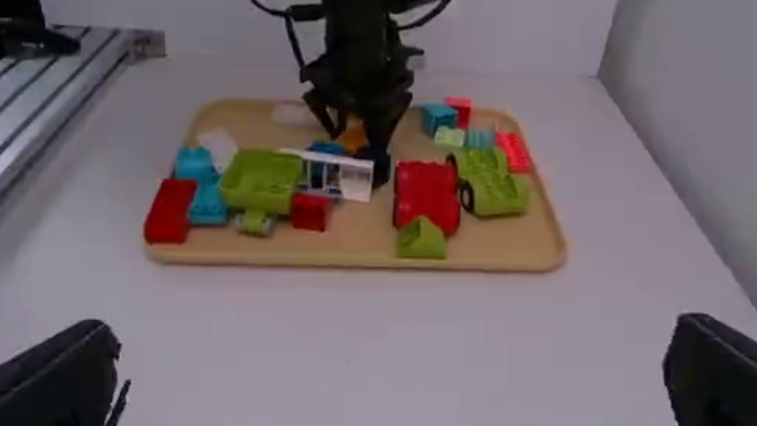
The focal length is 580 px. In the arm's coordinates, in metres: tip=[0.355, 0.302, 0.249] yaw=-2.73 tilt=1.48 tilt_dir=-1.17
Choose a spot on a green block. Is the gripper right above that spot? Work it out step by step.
Green block: pixel (421, 241)
Where the gripper would land: below the picture
Error right in the picture ≈ 0.043 m
Error up in the picture ≈ 0.317 m
Picture right, in the arm's axes = (cos(yaw), sin(yaw)) = (cos(-2.73), sin(-2.73)) = (-0.916, -0.400)
Picture up, in the arm's axes = (-sin(yaw), cos(yaw)) = (0.400, -0.916)
Move = error right · picture right + error up · picture up = 0.043 · (-0.916, -0.400) + 0.317 · (0.400, -0.916) = (0.087, -0.308) m
Goal = tip + move = (0.355, 0.302) + (0.087, -0.308) = (0.442, -0.006) m
Distance to move = √(0.087² + (-0.308)²) = 0.320 m
Lined up (within 0.02 m)? 0.320 ≥ 0.02, so no
